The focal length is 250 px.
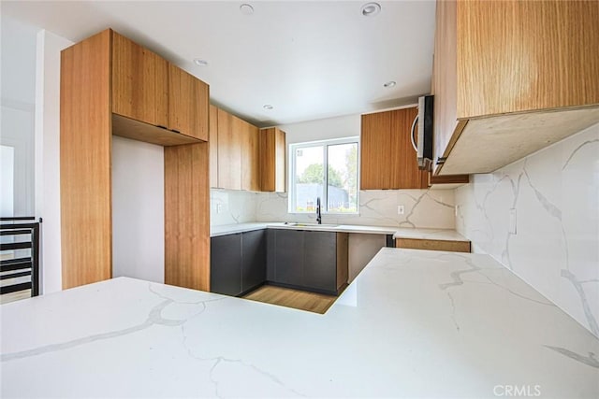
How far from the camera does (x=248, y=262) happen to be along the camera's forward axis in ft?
10.1

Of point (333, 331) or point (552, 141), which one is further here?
point (552, 141)

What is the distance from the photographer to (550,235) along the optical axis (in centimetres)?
81

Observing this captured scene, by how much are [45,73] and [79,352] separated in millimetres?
2255

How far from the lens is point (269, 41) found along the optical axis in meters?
1.90

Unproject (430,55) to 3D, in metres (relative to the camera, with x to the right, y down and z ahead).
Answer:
(1.08, -1.18, 2.04)

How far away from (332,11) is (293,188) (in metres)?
2.63

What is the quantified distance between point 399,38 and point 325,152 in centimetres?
200

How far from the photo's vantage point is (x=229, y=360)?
1.55ft

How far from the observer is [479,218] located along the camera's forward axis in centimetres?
173

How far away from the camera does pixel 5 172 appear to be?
12.4ft

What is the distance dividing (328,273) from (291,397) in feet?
9.16

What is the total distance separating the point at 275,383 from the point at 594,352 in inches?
26.3

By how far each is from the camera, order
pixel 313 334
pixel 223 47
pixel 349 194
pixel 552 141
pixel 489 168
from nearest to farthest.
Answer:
pixel 313 334
pixel 552 141
pixel 489 168
pixel 223 47
pixel 349 194

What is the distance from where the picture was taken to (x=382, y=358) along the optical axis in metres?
0.49

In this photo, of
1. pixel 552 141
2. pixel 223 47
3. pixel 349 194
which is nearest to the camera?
pixel 552 141

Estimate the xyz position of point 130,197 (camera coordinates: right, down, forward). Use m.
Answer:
(-1.52, -0.02, 2.24)

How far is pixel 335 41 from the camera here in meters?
1.89

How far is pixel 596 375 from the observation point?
1.46ft

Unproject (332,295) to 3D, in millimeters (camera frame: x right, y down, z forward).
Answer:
(415, 1204, 3102)

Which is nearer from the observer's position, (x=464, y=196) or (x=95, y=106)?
(x=95, y=106)

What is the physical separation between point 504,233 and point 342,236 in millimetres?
2049

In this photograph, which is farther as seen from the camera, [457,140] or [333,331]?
[457,140]
